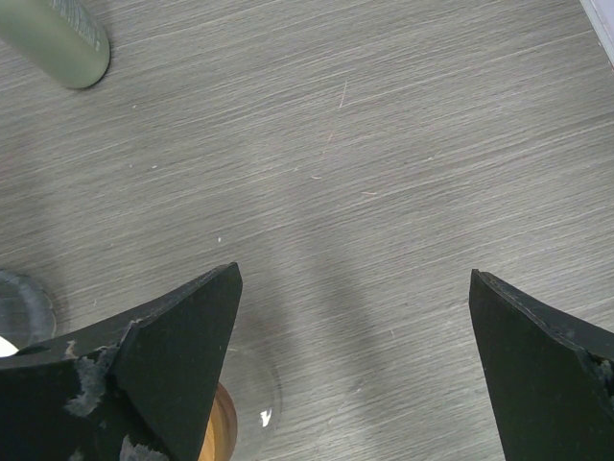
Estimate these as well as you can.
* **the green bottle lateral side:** left
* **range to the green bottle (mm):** 320
